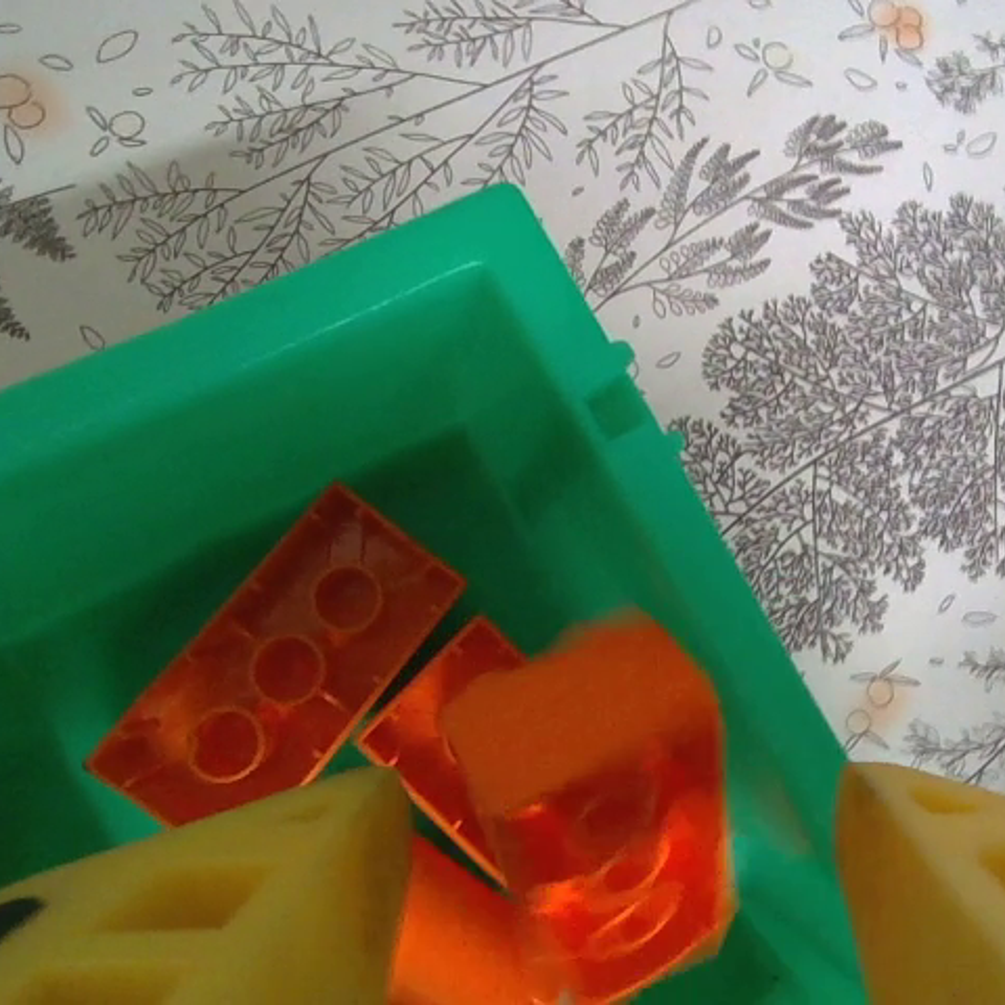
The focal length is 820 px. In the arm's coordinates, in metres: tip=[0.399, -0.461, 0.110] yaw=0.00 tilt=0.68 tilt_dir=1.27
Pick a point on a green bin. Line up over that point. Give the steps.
Green bin: pixel (185, 419)
Going straight down, the gripper lands at: (606, 791)
Gap right in the picture ≈ -0.053 m
Gap up in the picture ≈ 0.047 m
Picture right, in the arm's axes = (cos(yaw), sin(yaw)) = (cos(0.00), sin(0.00)) = (1.000, 0.000)
Picture up, in the arm's axes = (-sin(yaw), cos(yaw)) = (0.000, 1.000)
Move = gap right · picture right + gap up · picture up = -0.053 · (1.000, 0.000) + 0.047 · (0.000, 1.000) = (-0.053, 0.047) m
Target = tip + move = (0.399, -0.461) + (-0.053, 0.047) = (0.346, -0.414) m
Distance to move = √((-0.053)² + 0.047²) = 0.071 m
Already lined up (within 0.02 m)? 0.071 ≥ 0.02, so no
